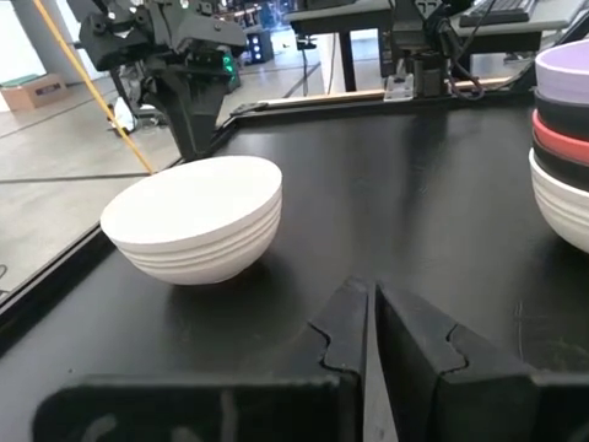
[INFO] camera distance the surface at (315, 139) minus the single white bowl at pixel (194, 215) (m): 0.22
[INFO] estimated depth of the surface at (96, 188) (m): 3.14
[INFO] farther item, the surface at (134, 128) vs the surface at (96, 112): surface at (96, 112)
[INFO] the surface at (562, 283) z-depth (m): 0.28
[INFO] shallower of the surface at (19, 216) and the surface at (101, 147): surface at (19, 216)
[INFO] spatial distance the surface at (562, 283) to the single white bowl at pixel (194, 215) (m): 0.33
